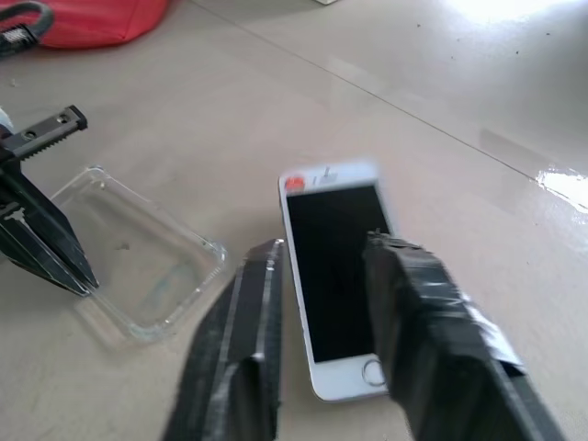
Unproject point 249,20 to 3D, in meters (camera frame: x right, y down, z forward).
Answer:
(-0.040, -0.198, 0.358)

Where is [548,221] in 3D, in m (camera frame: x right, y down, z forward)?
(0.141, 0.001, 0.196)

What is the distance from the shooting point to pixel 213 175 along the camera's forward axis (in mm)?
238

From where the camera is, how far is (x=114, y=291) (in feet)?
0.638

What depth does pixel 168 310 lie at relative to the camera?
0.613ft

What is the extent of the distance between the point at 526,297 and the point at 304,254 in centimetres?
10.9

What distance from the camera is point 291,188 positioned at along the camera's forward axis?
20.1cm

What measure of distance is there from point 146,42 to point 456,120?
295 millimetres

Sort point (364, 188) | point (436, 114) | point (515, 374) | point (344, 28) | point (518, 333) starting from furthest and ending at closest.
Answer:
point (344, 28) → point (436, 114) → point (364, 188) → point (518, 333) → point (515, 374)

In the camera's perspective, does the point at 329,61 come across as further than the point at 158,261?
Yes

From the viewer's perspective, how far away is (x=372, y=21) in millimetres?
335

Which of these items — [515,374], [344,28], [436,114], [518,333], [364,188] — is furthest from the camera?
[344,28]

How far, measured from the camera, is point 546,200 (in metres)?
0.204

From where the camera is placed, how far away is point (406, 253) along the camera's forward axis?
0.080 meters

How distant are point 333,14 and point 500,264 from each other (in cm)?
28.4

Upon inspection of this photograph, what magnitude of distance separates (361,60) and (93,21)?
25.0 centimetres

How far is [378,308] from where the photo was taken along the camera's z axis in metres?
0.087

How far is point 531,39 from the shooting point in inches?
11.67

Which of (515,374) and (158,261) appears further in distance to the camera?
(158,261)

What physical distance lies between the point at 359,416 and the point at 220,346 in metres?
0.106

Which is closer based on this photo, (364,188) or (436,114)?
(364,188)

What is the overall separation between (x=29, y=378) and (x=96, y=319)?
0.125 feet

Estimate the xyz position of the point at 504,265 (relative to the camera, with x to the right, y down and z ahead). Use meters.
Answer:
(0.109, 0.023, 0.183)
